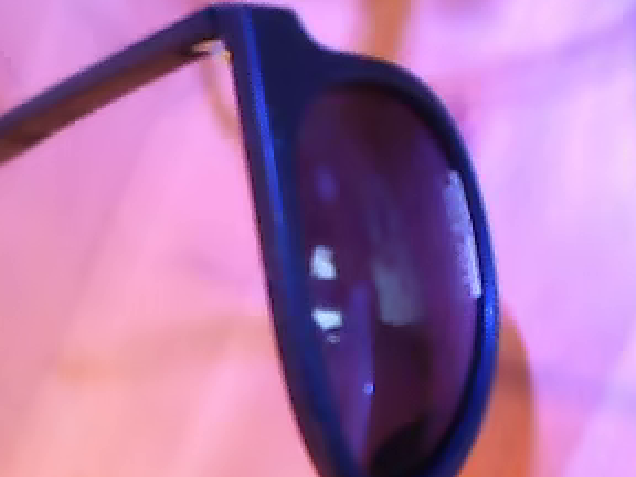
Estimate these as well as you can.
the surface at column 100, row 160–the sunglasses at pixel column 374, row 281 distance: 176 mm.
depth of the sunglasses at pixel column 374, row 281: 126 mm.
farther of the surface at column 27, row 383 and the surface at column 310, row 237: The surface at column 27, row 383.
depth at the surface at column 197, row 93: 277 mm.
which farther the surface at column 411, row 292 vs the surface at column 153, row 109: The surface at column 153, row 109.
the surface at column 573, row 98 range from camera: 238 mm.
